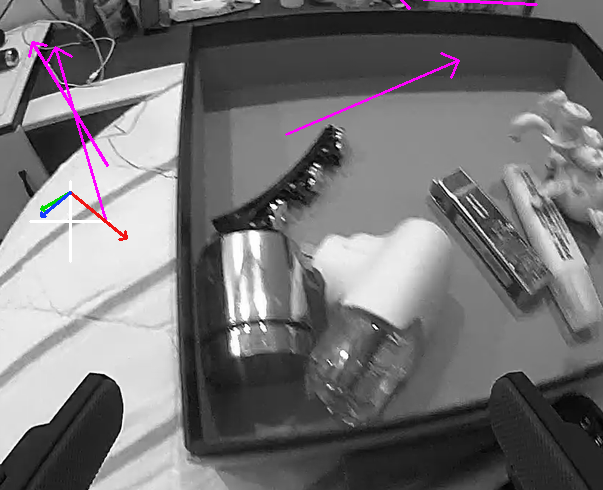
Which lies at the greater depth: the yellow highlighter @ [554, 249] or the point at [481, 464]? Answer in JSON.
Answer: {"value": "yellow highlighter @ [554, 249]"}
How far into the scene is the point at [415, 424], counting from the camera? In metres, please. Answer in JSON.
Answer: {"value_m": 0.145}
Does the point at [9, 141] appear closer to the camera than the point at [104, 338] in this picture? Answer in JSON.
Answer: {"value": false}
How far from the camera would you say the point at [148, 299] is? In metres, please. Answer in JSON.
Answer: {"value_m": 0.220}
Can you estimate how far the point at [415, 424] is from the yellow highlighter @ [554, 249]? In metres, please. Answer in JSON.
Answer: {"value_m": 0.130}
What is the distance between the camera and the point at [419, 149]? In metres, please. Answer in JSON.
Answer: {"value_m": 0.269}
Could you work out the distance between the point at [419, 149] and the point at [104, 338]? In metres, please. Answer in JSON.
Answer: {"value_m": 0.209}
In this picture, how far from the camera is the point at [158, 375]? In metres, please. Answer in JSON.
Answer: {"value_m": 0.200}
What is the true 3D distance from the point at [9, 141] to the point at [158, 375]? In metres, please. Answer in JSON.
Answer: {"value_m": 0.798}
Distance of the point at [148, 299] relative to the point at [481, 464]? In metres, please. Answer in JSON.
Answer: {"value_m": 0.172}
